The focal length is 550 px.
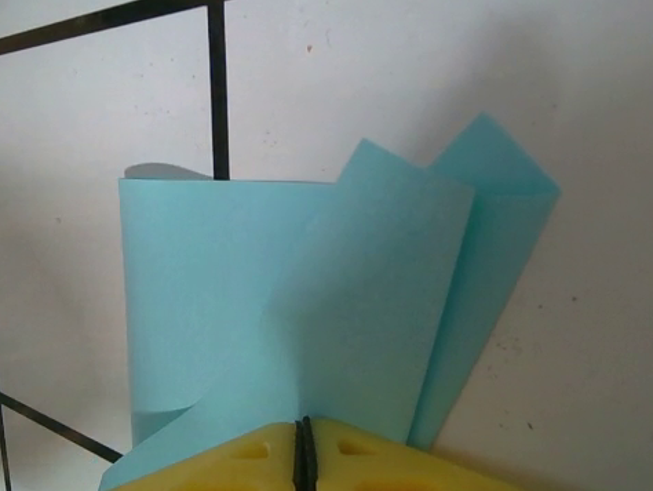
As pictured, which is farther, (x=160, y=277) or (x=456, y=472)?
(x=160, y=277)

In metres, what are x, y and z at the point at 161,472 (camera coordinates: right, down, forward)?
(-0.022, 0.030, 0.071)

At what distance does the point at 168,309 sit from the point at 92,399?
43 mm

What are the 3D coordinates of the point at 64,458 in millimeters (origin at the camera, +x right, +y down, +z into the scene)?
(-72, 58, 143)

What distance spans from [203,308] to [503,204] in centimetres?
5.9

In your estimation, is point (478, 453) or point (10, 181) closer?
point (478, 453)

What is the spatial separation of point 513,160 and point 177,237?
6.3 centimetres

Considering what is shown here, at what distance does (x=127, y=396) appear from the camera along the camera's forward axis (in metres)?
0.122

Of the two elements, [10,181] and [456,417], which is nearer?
[456,417]

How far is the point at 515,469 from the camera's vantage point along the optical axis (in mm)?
75

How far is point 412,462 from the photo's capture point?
0.243 feet

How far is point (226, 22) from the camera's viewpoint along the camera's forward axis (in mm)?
90

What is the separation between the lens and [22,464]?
15.9 centimetres

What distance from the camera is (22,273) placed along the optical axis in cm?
14.1

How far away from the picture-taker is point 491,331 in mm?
74

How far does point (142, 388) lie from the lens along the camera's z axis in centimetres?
11.8
